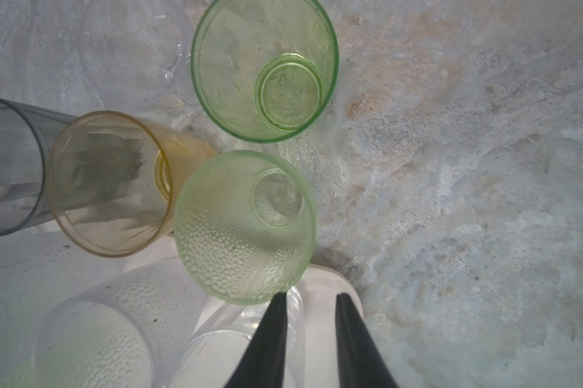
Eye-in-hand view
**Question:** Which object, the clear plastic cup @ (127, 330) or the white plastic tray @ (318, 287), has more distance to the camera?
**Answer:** the white plastic tray

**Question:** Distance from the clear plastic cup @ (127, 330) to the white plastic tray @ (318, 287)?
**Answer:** around 12.4 cm

